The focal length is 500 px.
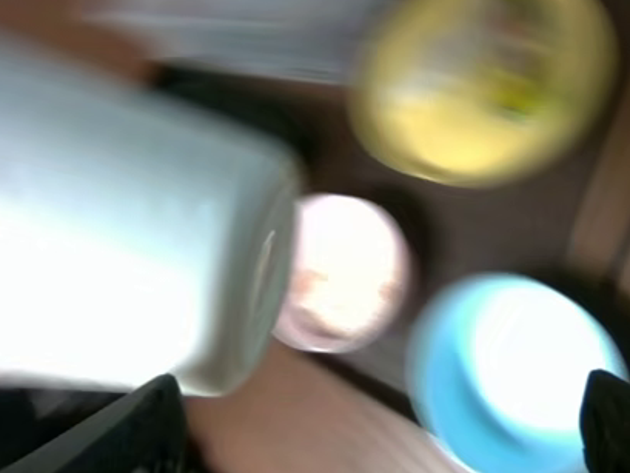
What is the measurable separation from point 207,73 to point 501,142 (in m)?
0.367

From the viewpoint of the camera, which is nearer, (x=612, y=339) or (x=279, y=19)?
(x=612, y=339)

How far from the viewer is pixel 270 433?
1.445 ft

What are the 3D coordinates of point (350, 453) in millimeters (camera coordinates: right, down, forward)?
(29, 170, 391)

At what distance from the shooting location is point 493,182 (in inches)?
14.17

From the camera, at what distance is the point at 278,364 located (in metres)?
0.449

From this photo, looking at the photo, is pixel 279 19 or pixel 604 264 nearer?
pixel 604 264

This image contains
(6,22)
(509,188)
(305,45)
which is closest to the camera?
(509,188)

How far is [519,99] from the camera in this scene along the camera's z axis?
353 mm

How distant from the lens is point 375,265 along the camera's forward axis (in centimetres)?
39.7

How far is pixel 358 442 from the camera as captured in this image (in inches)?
15.30

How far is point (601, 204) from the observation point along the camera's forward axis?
0.311m

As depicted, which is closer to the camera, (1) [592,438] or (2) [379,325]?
(1) [592,438]

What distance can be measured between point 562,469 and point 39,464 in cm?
27.9

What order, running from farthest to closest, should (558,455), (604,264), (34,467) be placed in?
(604,264)
(558,455)
(34,467)

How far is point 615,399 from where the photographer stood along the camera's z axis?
0.077m

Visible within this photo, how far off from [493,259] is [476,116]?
114 mm

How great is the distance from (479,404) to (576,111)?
8.50 inches

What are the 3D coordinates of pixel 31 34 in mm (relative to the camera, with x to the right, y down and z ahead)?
(-450, -324, 851)

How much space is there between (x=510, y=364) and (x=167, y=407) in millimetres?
287

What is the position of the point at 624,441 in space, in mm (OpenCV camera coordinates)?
(49, 32, 74)

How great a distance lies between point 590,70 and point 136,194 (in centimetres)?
34.2

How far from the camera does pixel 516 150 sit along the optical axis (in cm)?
34.7
